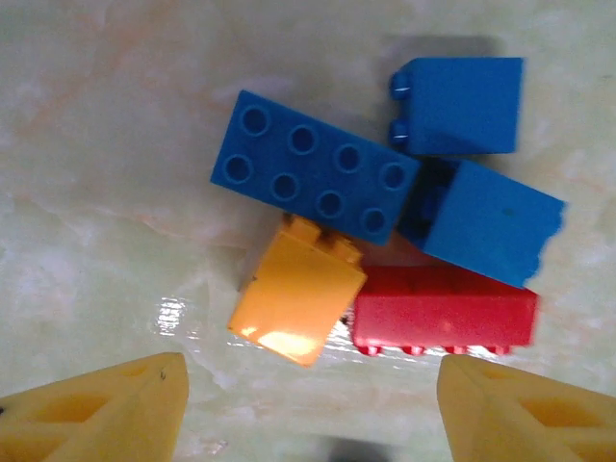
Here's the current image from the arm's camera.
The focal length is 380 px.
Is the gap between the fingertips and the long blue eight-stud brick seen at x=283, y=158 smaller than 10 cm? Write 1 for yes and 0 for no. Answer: 1
